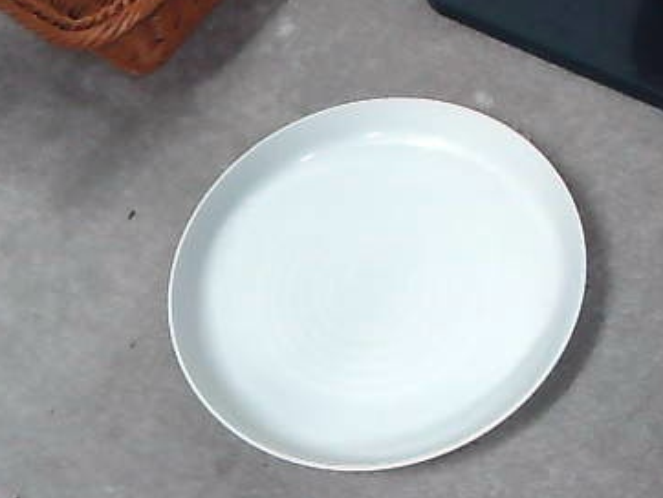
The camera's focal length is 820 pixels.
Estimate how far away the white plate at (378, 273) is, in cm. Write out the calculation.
Actual span ≈ 18.4 cm
Opposite edges: (171, 284), (583, 284)
Span in the image = 583 − 171 = 412 px
Distance = focal length × actual span ÷ span in the image = 820 × 18.4 ÷ 412 = 36.6 cm
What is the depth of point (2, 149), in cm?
48.5
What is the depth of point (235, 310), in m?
0.392
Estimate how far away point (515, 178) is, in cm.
37.5
